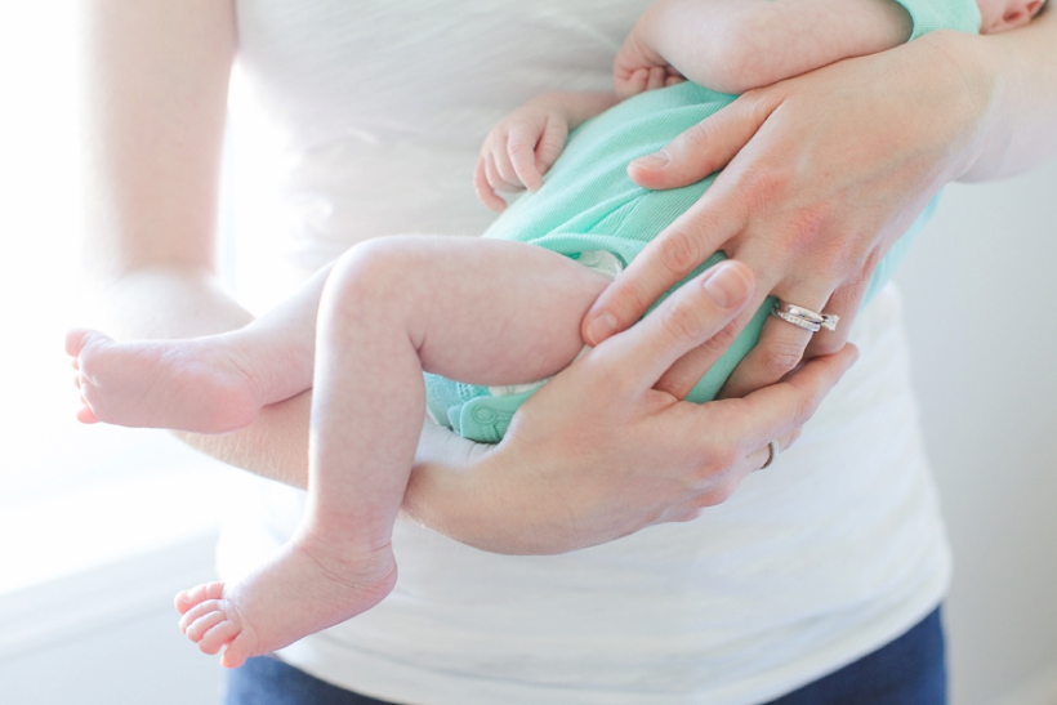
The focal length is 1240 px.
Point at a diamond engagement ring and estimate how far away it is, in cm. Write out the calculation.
Pixel: (804, 317)
Opposite edges: (772, 309), (835, 325)
Size in pixels = sqrt((835 - 772)**2 + (325 - 309)**2) = 65 px
Actual size ~ 2.2 cm
Distance = focal length * actual size / size in pixels = 1240 * 2.2 / 65 = 42.0 cm
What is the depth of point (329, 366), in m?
0.393
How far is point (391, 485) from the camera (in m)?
0.401
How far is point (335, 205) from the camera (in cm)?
49.5
